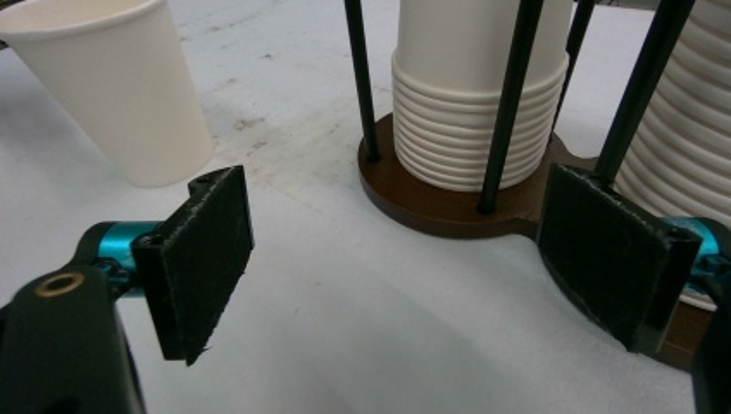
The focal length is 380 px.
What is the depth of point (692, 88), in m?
0.098
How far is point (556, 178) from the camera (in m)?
0.097
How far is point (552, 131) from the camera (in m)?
0.199
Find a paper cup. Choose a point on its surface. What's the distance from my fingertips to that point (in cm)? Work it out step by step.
Where the fingertips would meet: pixel (394, 228), depth ≈ 11.2 cm
Paper cup: pixel (97, 47), depth ≈ 15.9 cm
Forward = object depth - fingertip depth = 15.9 - 11.2 = 4.7 cm
Right of the fingertips ≈ -12.4 cm
Down from the fingertips ≈ -7.5 cm
Straight-line distance = √(forward² + right² + down²) = √(4.7² + (-12.4)² + (-7.5)²) = 15.2 cm
